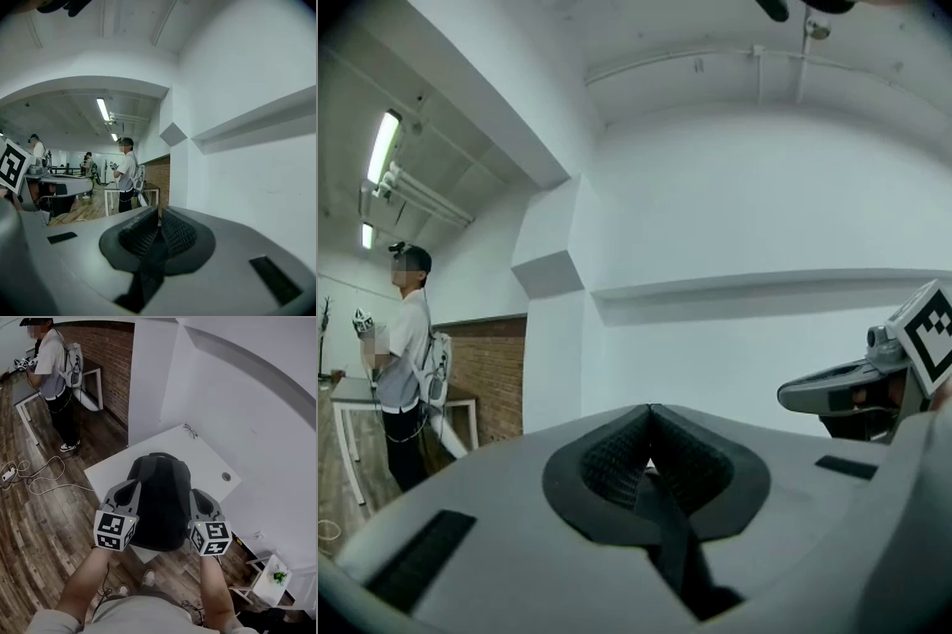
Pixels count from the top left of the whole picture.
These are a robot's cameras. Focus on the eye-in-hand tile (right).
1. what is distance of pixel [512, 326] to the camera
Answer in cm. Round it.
142 cm
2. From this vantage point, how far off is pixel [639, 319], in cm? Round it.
98 cm
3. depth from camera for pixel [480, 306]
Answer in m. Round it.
1.43 m
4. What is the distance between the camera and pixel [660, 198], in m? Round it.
0.91 m
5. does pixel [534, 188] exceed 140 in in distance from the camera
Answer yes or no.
No
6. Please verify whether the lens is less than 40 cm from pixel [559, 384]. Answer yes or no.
No
